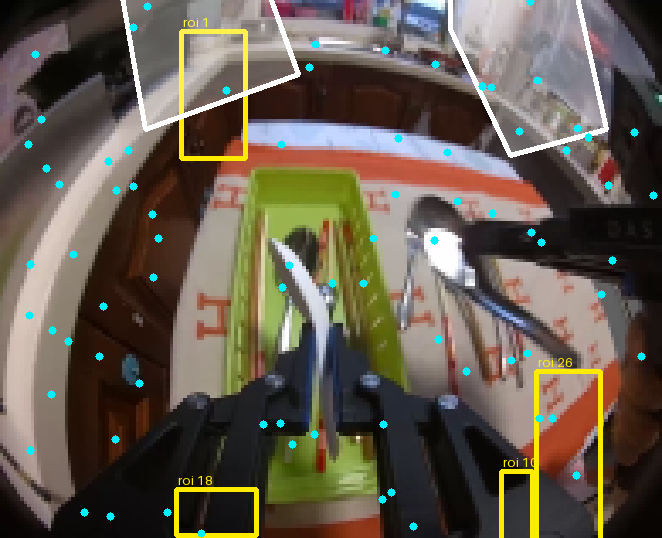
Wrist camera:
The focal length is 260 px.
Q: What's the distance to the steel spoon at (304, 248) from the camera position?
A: about 0.232 m
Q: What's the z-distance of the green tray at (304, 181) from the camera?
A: about 0.279 m
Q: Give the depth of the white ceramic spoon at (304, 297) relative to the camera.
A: about 0.121 m
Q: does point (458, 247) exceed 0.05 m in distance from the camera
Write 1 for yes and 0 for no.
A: 1
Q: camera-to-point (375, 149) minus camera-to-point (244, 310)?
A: about 0.228 m
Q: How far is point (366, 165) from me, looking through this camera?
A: about 0.368 m
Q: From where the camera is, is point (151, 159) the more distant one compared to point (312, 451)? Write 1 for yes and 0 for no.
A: 1
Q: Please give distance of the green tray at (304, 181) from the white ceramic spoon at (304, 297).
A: about 0.191 m
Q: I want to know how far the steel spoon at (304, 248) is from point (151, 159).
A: about 0.271 m
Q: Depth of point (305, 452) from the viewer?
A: about 0.151 m
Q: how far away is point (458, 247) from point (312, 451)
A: about 0.175 m
